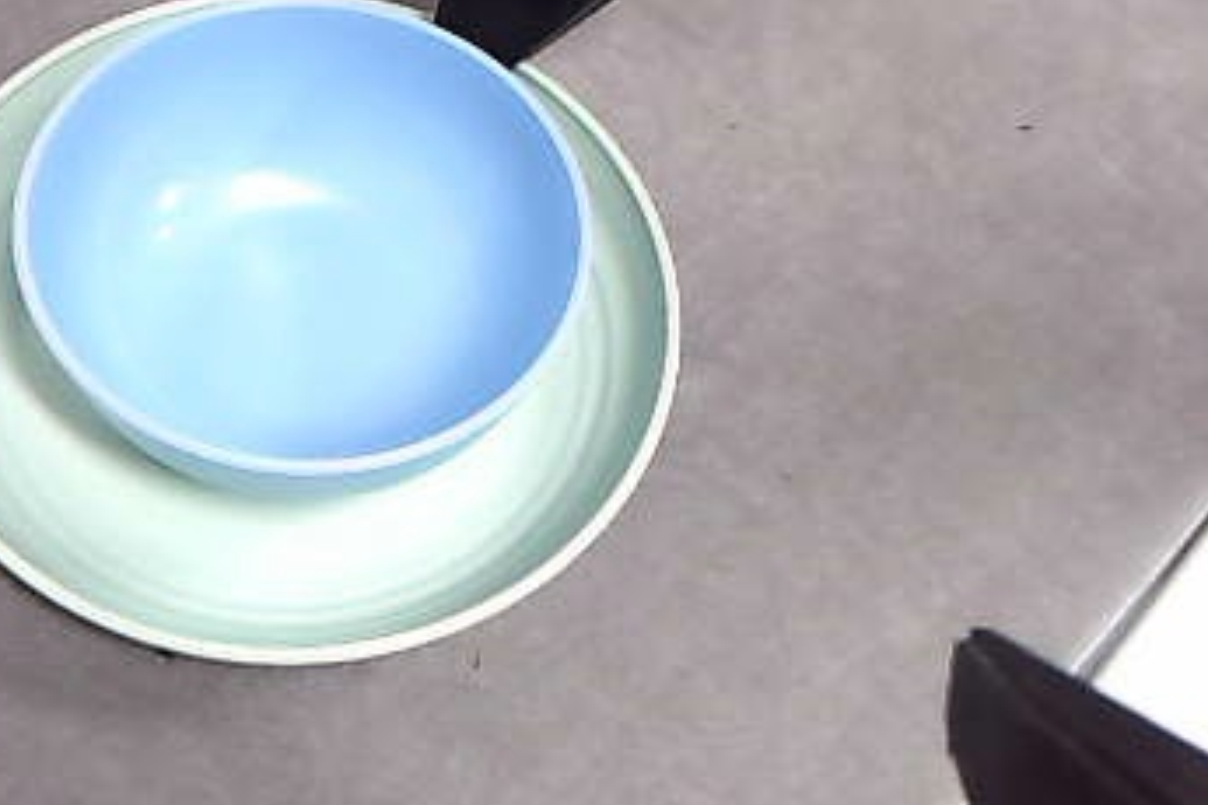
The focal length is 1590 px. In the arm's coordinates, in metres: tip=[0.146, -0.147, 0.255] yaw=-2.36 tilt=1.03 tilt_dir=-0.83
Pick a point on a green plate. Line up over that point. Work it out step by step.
Green plate: pixel (183, 565)
Going straight down, the gripper lands: below the image
Error right in the image ≈ -0.032 m
Error up in the image ≈ 0.136 m
Image right, in the arm's axes = (cos(yaw), sin(yaw)) = (cos(-2.36), sin(-2.36)) = (-0.710, -0.704)
Image up, in the arm's axes = (-sin(yaw), cos(yaw)) = (0.704, -0.710)
Move = error right × image right + error up × image up = -0.032 × (-0.710, -0.704) + 0.136 × (0.704, -0.710) = (0.118, -0.074) m
New position = tip + move = (0.146, -0.147) + (0.118, -0.074) = (0.264, -0.221) m
Distance to move = √(0.118² + (-0.074)²) = 0.139 m
Lined up before the move (within 0.02 m)? 0.139 ≥ 0.02, so no
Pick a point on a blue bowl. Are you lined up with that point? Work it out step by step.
Blue bowl: pixel (299, 215)
Going straight down, the gripper lands: below the image
Error right in the image ≈ -0.007 m
Error up in the image ≈ 0.240 m
Image right, in the arm's axes = (cos(yaw), sin(yaw)) = (cos(-2.36), sin(-2.36)) = (-0.710, -0.704)
Image up, in the arm's axes = (-sin(yaw), cos(yaw)) = (0.704, -0.710)
Move = error right × image right + error up × image up = -0.007 × (-0.710, -0.704) + 0.240 × (0.704, -0.710) = (0.174, -0.165) m
New position = tip + move = (0.146, -0.147) + (0.174, -0.165) = (0.320, -0.312) m
Distance to move = √(0.174² + (-0.165)²) = 0.240 m
Lined up (within 0.02 m)? 0.240 ≥ 0.02, so no
